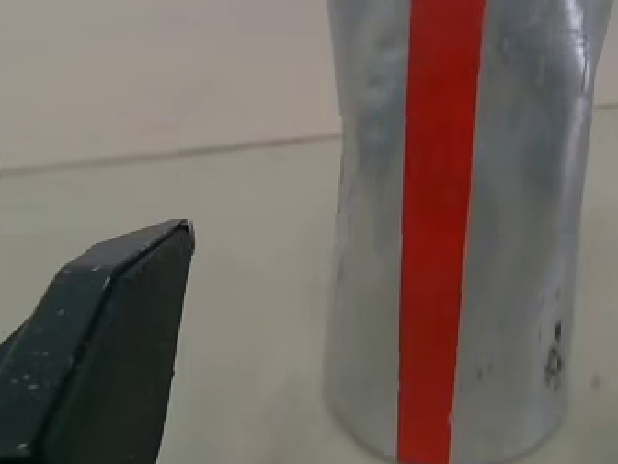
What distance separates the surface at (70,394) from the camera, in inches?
2.5 in
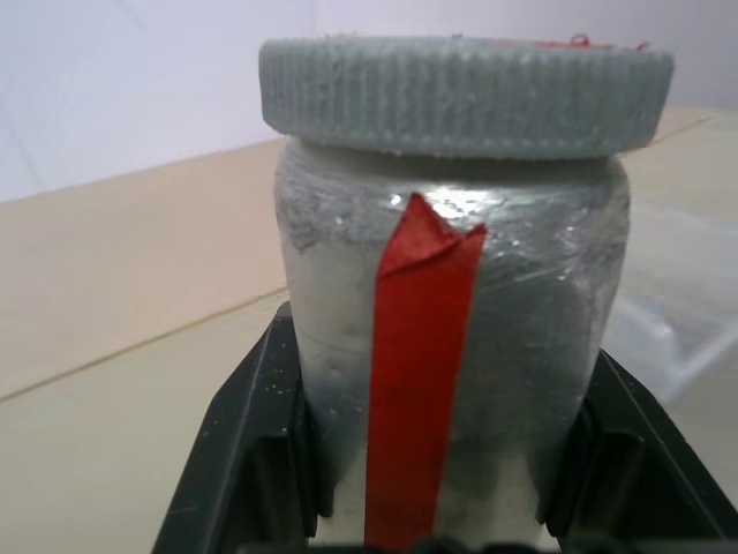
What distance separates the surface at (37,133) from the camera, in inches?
18.5 in
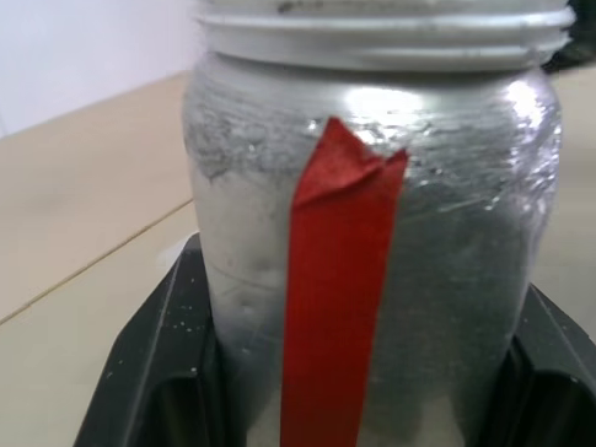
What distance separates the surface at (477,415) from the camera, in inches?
2.6 in
